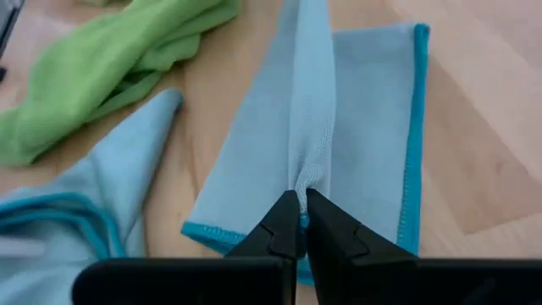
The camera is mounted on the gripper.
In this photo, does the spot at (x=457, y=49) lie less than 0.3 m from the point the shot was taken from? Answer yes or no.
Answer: Yes.
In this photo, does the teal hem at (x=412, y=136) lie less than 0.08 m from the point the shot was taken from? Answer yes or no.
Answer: No.
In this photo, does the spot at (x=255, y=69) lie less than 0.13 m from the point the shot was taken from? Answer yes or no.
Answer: No.
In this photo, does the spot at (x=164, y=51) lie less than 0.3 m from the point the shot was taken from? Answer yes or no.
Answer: Yes.
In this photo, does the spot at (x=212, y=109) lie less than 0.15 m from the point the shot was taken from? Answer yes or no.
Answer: No.
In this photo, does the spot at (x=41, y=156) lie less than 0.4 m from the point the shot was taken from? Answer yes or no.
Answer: Yes.
